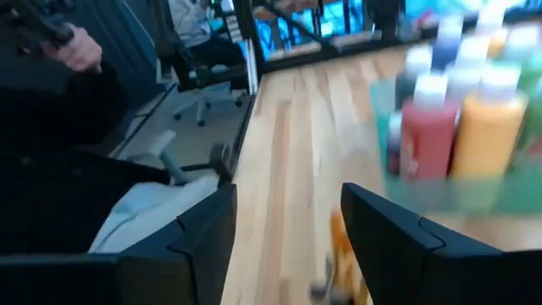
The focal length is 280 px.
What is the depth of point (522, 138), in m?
0.264
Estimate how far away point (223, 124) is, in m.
2.386
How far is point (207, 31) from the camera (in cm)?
206.1
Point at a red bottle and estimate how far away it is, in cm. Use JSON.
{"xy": [428, 126], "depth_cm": 26.6}
